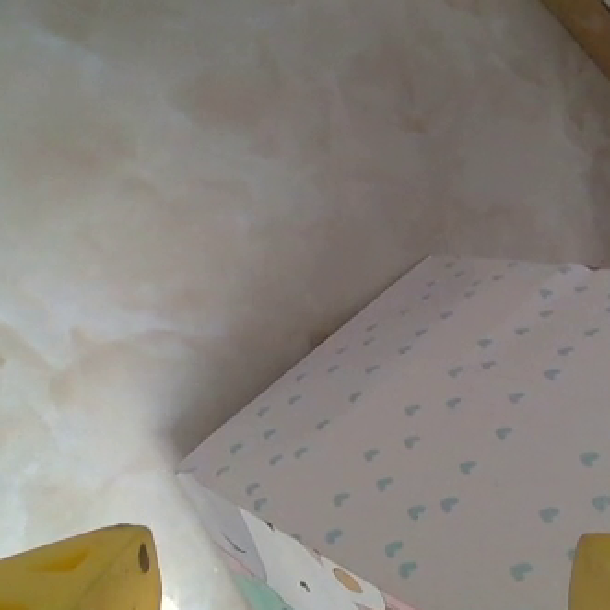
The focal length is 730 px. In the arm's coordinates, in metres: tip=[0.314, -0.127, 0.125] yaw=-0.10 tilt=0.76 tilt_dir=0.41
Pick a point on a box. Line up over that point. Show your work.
Box: at (398, 502)
Spot straight below the gripper: (77, 398)
Offset right in the picture ≈ 0.041 m
Offset up in the picture ≈ -0.014 m
Picture right, in the arm's axes = (cos(yaw), sin(yaw)) = (cos(-0.10), sin(-0.10)) = (0.995, -0.100)
Picture up, in the arm's axes = (-sin(yaw), cos(yaw)) = (0.100, 0.995)
Move = offset right × picture right + offset up × picture up = 0.041 × (0.995, -0.100) + (-0.014) × (0.100, 0.995) = (0.039, -0.018) m
Goal = tip + move = (0.314, -0.127) + (0.039, -0.018) = (0.353, -0.145) m
Length of the move = √(0.039² + (-0.018)²) = 0.043 m
Already lined up (within 0.02 m)? 0.043 ≥ 0.02, so no
